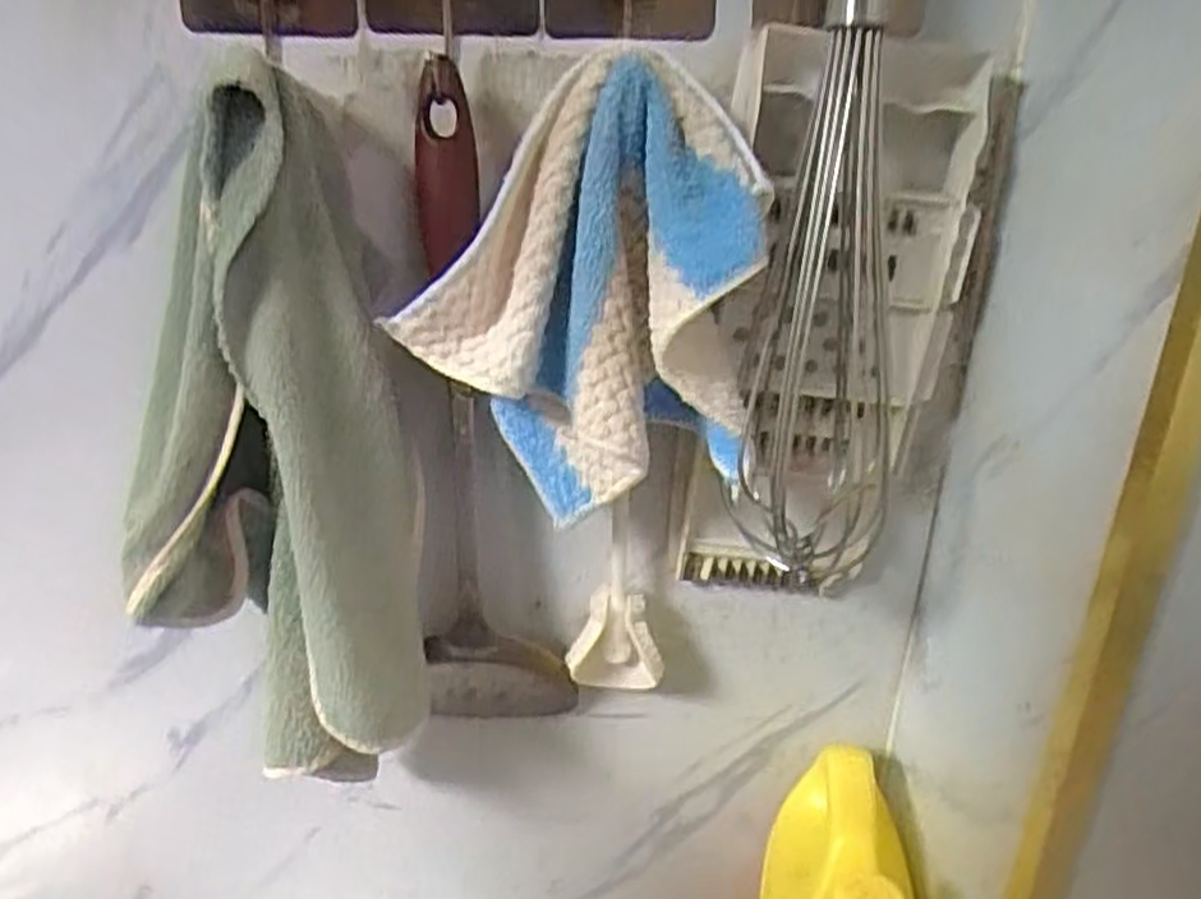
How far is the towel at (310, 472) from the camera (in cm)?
39.4
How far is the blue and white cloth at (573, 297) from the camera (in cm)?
38.4
